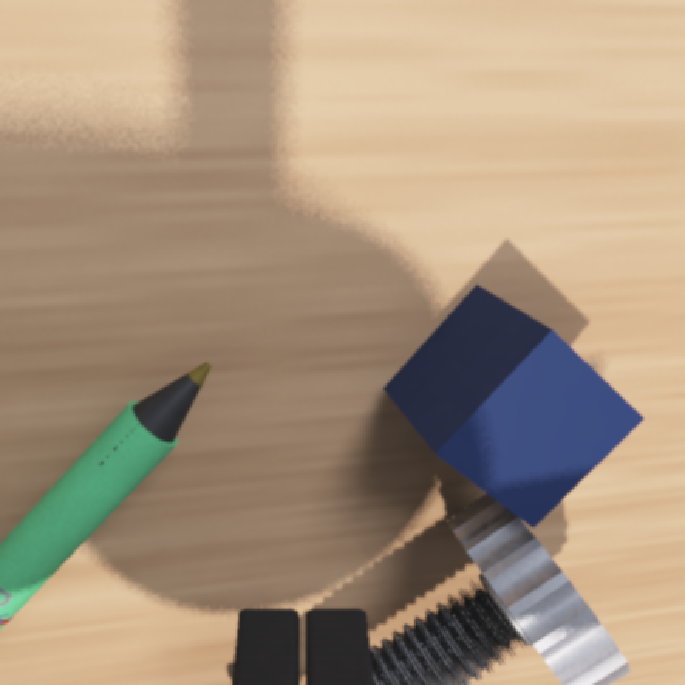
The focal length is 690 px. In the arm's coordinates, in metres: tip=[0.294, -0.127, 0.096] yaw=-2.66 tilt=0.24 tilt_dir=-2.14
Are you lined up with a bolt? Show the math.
Bolt: pixel (489, 627)
Going straight down, the gripper lands at: (276, 542)
Offset right in the image: about 0.033 m
Offset up in the image: about -0.005 m
Image right, in the arm's axes = (cos(yaw), sin(yaw)) = (cos(-2.66), sin(-2.66)) = (-0.886, -0.463)
Image up, in the arm's axes = (-sin(yaw), cos(yaw)) = (0.463, -0.886)
Move = offset right * image right + offset up * image up = 0.033 * (-0.886, -0.463) + (-0.005) * (0.463, -0.886) = (-0.032, -0.011) m
Target = tip + move = (0.294, -0.127) + (-0.032, -0.011) = (0.262, -0.138) m
Distance to move = sqrt((-0.032)^2 + (-0.011)^2) = 0.034 m
Lined up (within 0.02 m)? 0.034 >= 0.02, so no
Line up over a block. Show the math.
Block: pixel (511, 405)
Going straight down, the gripper lands at: (276, 542)
Offset right in the image: about 0.032 m
Offset up in the image: about 0.040 m
Image right, in the arm's axes = (cos(yaw), sin(yaw)) = (cos(-2.66), sin(-2.66)) = (-0.886, -0.463)
Image up, in the arm's axes = (-sin(yaw), cos(yaw)) = (0.463, -0.886)
Move = offset right * image right + offset up * image up = 0.032 * (-0.886, -0.463) + 0.040 * (0.463, -0.886) = (-0.010, -0.050) m
Target = tip + move = (0.294, -0.127) + (-0.010, -0.050) = (0.284, -0.177) m
Distance to move = sqrt((-0.010)^2 + (-0.050)^2) = 0.051 m
Lined up to begin with (within 0.02 m)? 0.051 >= 0.02, so no
